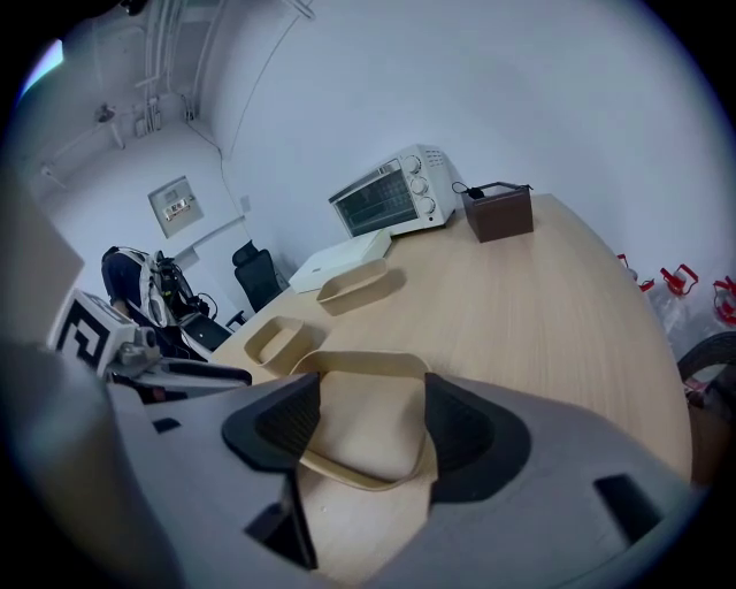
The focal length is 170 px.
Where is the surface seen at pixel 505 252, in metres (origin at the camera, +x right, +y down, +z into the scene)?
(0.257, -0.070, 0.280)

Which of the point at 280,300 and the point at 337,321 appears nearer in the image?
the point at 337,321

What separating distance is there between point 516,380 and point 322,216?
127.8cm

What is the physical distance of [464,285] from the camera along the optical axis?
0.262 m

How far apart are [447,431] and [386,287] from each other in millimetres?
275

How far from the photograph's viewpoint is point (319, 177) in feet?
3.119

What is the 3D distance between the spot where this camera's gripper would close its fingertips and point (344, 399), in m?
0.112

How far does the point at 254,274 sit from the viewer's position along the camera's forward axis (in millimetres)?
1570

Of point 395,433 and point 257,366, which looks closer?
point 395,433

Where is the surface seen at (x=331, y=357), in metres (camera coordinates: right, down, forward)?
(-0.044, 0.077, 0.188)

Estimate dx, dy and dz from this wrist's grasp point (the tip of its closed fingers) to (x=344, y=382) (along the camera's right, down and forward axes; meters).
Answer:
(-0.026, 0.066, 0.099)

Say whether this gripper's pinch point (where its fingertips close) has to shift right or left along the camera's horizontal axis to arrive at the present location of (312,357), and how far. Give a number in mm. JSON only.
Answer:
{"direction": "left", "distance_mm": 56}

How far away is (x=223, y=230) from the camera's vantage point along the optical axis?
5.199ft

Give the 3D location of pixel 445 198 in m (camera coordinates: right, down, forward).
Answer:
(0.248, -0.302, 0.513)

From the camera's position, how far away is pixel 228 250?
5.384 ft

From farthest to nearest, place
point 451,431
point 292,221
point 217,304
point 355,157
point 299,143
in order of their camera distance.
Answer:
point 217,304 > point 292,221 > point 299,143 > point 355,157 > point 451,431

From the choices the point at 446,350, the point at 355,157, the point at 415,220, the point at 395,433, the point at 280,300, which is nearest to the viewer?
the point at 395,433

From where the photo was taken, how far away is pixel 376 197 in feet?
1.859

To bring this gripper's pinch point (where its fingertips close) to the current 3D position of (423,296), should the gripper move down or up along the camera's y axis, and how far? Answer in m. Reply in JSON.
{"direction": "up", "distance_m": 0.041}

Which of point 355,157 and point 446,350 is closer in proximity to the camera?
point 446,350

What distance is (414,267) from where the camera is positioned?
39.1 centimetres

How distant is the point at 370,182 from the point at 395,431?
614 mm

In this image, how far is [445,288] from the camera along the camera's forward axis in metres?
0.278

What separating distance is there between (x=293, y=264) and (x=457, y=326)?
191.8 cm

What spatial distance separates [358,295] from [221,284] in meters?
2.061

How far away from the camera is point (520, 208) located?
10.63 inches

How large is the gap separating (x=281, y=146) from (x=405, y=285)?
1.346 metres
